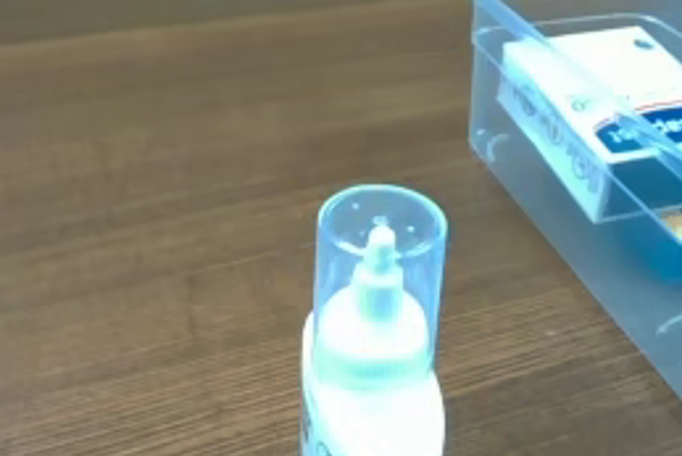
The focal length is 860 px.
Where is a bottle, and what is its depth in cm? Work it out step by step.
Position in the image: (380, 235)
Opposite edges: (303, 381), (435, 383)
Apparent size = √((435 - 303)² + (383 - 381)²) = 132 px
Actual size ≈ 3.0 cm
Distance from the camera = focal length · actual size / apparent size = 860 · 3.0 / 132 = 19.5 cm
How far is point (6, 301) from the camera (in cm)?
36.7
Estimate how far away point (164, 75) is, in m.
0.550
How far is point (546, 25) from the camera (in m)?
0.468
